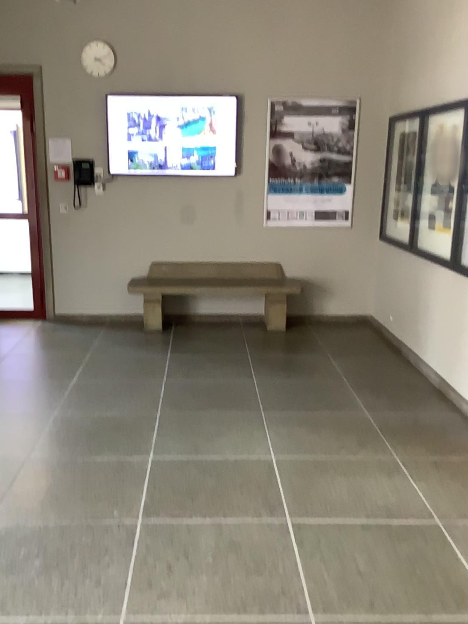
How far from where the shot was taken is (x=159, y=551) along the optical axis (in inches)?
110

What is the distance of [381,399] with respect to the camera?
15.3ft

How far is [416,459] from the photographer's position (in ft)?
12.3

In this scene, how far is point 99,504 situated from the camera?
3.17m

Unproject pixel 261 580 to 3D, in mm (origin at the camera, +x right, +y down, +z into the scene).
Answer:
(107, 1058, 2631)

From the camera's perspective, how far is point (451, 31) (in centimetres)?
473

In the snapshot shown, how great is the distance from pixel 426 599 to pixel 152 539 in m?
1.14

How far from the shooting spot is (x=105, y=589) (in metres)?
2.54

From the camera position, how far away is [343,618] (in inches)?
95.2

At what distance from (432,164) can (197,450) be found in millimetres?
2801

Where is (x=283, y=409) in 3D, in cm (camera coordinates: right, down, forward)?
(33, 64, 445)

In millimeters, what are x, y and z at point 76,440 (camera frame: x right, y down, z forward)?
(-917, 753, 3878)

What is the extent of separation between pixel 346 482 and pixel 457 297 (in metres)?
1.87

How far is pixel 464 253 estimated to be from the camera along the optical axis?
463cm

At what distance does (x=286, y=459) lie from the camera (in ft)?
12.1
